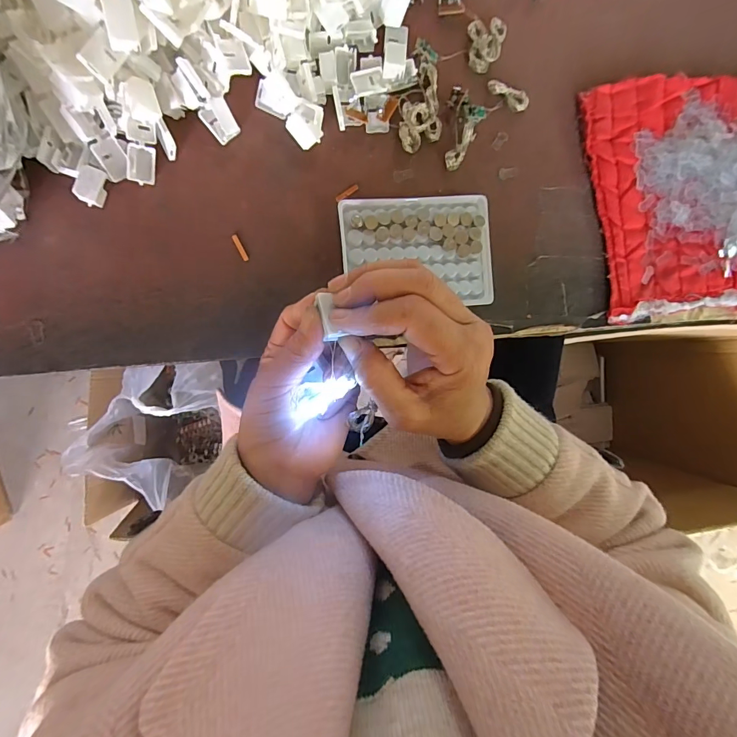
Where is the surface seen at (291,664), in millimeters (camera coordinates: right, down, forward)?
(-35, 134, 182)

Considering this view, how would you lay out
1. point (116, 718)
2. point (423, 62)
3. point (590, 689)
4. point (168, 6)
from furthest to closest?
1. point (423, 62)
2. point (168, 6)
3. point (116, 718)
4. point (590, 689)

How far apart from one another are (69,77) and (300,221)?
0.544 feet

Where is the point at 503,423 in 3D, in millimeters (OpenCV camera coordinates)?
(89, 36, 265)

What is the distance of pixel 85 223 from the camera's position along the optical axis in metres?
0.312

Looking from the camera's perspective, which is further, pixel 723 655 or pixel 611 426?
pixel 611 426

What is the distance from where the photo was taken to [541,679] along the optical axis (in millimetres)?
152

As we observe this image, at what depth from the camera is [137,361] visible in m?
0.325

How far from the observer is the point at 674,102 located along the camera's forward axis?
36.9 centimetres

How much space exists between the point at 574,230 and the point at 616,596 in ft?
1.010

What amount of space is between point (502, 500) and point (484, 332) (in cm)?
11.2

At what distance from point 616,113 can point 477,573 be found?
408 mm

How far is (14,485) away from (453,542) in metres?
1.175

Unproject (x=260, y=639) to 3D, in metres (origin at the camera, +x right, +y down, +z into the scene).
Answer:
(-0.053, 0.133, 0.197)

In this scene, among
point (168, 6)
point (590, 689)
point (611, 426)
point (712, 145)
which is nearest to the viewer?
point (590, 689)

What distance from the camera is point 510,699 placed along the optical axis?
0.149 m

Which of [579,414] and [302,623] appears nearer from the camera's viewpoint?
[302,623]

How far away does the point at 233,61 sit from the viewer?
0.288 m

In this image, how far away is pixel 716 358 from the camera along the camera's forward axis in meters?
0.775

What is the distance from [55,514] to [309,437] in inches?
42.51

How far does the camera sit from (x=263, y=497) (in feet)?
0.819

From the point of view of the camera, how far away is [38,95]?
10.86 inches
